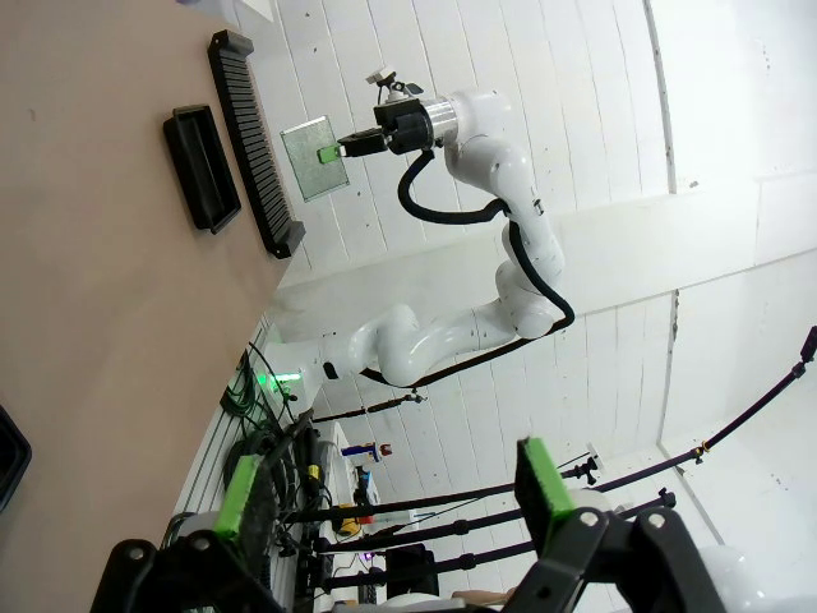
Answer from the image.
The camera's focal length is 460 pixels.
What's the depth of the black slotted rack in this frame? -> 93.6 cm
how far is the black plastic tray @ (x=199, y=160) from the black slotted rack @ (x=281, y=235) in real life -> 31.1 cm
